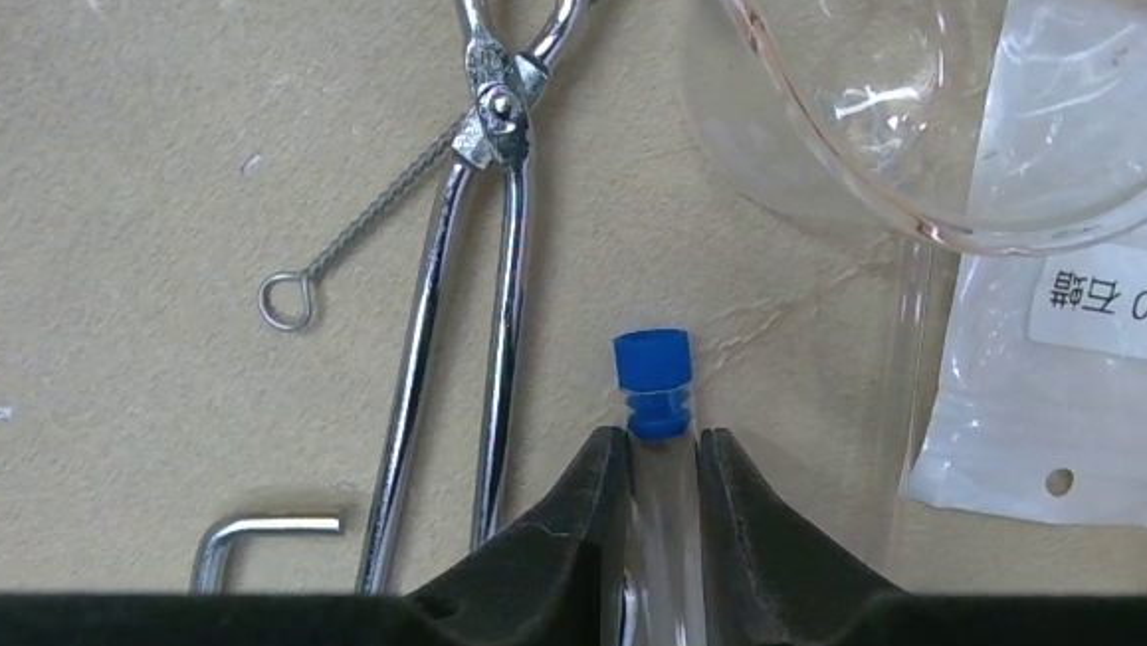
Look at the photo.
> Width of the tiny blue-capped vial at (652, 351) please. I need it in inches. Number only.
0.4
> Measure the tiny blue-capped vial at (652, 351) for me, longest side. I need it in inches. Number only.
0.7
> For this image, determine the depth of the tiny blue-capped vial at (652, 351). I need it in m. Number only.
0.143
